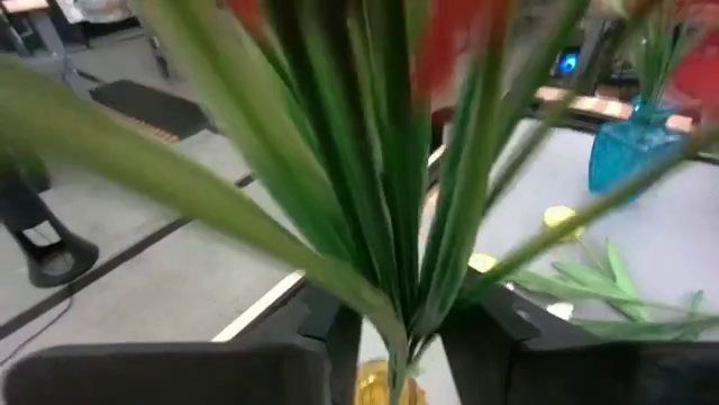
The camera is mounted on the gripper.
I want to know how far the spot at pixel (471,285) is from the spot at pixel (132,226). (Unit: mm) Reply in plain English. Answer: The straight-line distance between the spot at pixel (471,285) and the spot at pixel (132,226) is 2042 mm.
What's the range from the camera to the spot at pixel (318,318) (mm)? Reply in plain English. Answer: The z-distance from the camera to the spot at pixel (318,318) is 66 mm.
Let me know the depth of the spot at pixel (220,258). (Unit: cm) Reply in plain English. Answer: From where the picture was taken, the spot at pixel (220,258) is about 158.3 cm away.
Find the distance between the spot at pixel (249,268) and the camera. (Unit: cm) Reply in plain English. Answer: The camera sees the spot at pixel (249,268) at a depth of 153.1 cm.
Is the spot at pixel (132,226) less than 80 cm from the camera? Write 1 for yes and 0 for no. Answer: 0
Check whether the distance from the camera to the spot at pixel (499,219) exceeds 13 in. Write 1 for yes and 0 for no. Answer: 1
